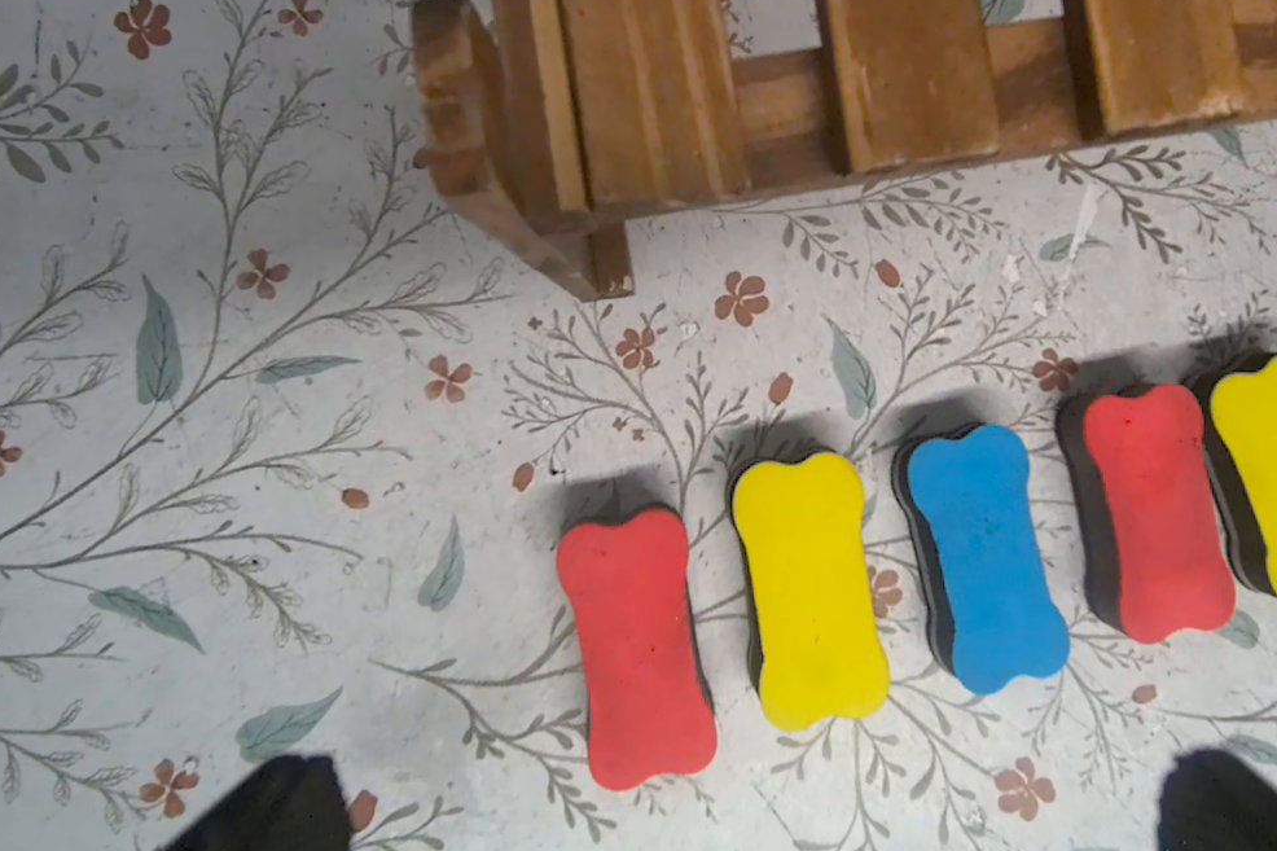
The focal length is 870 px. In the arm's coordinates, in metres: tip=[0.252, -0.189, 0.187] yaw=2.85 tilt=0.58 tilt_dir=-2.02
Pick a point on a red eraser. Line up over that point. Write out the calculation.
Red eraser: at (622, 566)
Going straight down, the gripper lands at: (681, 556)
Offset right in the image ≈ -0.017 m
Offset up in the image ≈ -0.002 m
Image right, in the arm's axes = (cos(yaw), sin(yaw)) = (cos(2.85), sin(2.85)) = (-0.958, 0.287)
Image up, in the arm's axes = (-sin(yaw), cos(yaw)) = (-0.287, -0.958)
Move = offset right × image right + offset up × image up = -0.017 × (-0.958, 0.287) + (-0.002) × (-0.287, -0.958) = (0.017, -0.003) m
New position = tip + move = (0.252, -0.189) + (0.017, -0.003) = (0.269, -0.192) m
Length of the move = √(0.017² + (-0.003)²) = 0.017 m
Lined up to begin with (within 0.02 m)? 0.017 < 0.02, so yes
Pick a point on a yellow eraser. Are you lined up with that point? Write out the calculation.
Yellow eraser: at (820, 669)
Going straight down, the gripper lands at: (681, 556)
Offset right in the image ≈ 0.039 m
Offset up in the image ≈ -0.030 m
Image right, in the arm's axes = (cos(yaw), sin(yaw)) = (cos(2.85), sin(2.85)) = (-0.958, 0.287)
Image up, in the arm's axes = (-sin(yaw), cos(yaw)) = (-0.287, -0.958)
Move = offset right × image right + offset up × image up = 0.039 × (-0.958, 0.287) + (-0.030) × (-0.287, -0.958) = (-0.029, 0.040) m
New position = tip + move = (0.252, -0.189) + (-0.029, 0.040) = (0.223, -0.149) m
Length of the move = √((-0.029)² + 0.040²) = 0.049 m
Lined up (within 0.02 m)? 0.049 ≥ 0.02, so no
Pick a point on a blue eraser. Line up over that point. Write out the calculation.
Blue eraser: at (992, 614)
Going straight down, the gripper lands at: (681, 556)
Offset right in the image ≈ 0.090 m
Offset up in the image ≈ -0.018 m
Image right, in the arm's axes = (cos(yaw), sin(yaw)) = (cos(2.85), sin(2.85)) = (-0.958, 0.287)
Image up, in the arm's axes = (-sin(yaw), cos(yaw)) = (-0.287, -0.958)
Move = offset right × image right + offset up × image up = 0.090 × (-0.958, 0.287) + (-0.018) × (-0.287, -0.958) = (-0.081, 0.043) m
New position = tip + move = (0.252, -0.189) + (-0.081, 0.043) = (0.171, -0.146) m
Length of the move = √((-0.081)² + 0.043²) = 0.092 m
Lined up to begin with (within 0.02 m)? 0.092 ≥ 0.02, so no
